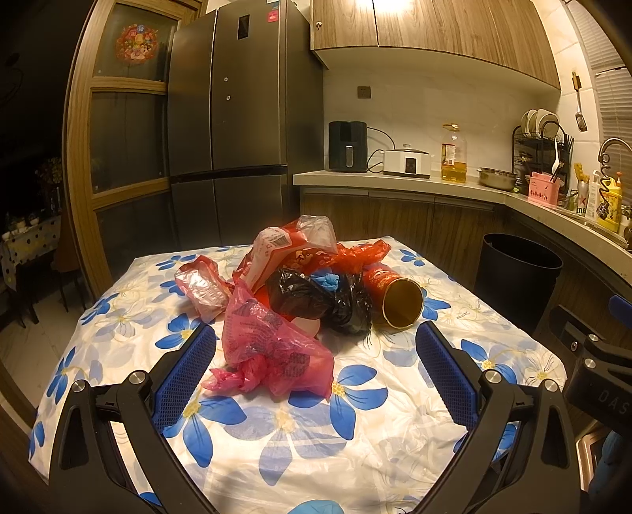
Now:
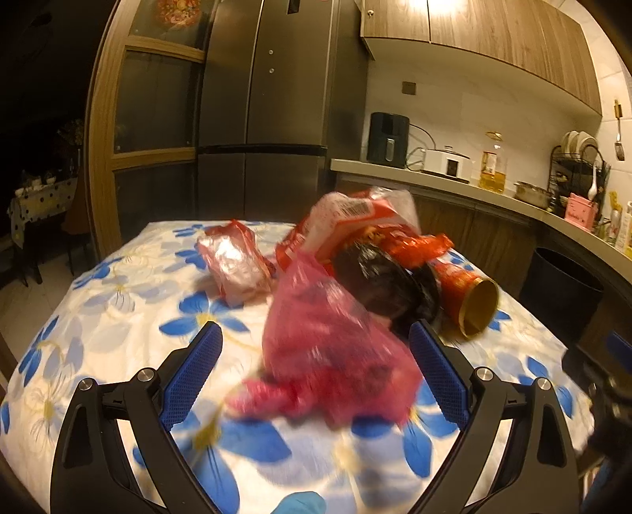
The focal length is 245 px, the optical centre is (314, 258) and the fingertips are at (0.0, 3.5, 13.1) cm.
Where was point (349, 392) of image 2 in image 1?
[281, 373]
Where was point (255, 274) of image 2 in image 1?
[220, 297]
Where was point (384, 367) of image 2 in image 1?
[303, 355]
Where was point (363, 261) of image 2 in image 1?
[282, 282]
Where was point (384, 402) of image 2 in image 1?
[307, 380]
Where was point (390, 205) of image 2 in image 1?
[303, 236]
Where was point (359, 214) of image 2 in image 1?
[283, 245]
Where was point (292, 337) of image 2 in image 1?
[234, 338]
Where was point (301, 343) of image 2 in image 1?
[239, 342]
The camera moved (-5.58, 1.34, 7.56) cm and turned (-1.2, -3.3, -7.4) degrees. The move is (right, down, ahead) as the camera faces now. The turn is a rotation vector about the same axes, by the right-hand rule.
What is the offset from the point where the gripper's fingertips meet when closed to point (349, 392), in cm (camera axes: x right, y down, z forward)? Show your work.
In image 1: (281, 373)
Lens distortion: too large to triangulate
Estimated depth: about 13.8 cm
Right of the camera: about 2.2 cm
Down from the camera: about 8.5 cm
From the fingertips = (right, down, depth) - fingertips = (2.2, 8.5, 13.8) - (0.0, 3.5, 13.1) = (2.2, 5.0, 0.7) cm
Would closing now pinch that exact spot? no
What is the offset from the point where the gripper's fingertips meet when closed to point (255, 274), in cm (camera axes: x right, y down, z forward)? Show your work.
In image 1: (220, 297)
Lens distortion: too large to triangulate
Estimated depth: about 25.4 cm
Right of the camera: about -6.3 cm
Down from the camera: about 1.8 cm
From the fingertips = (right, down, depth) - fingertips = (-6.3, 1.8, 25.4) - (0.0, 3.5, 13.1) = (-6.3, -1.7, 12.3) cm
Would closing now pinch that exact spot? no
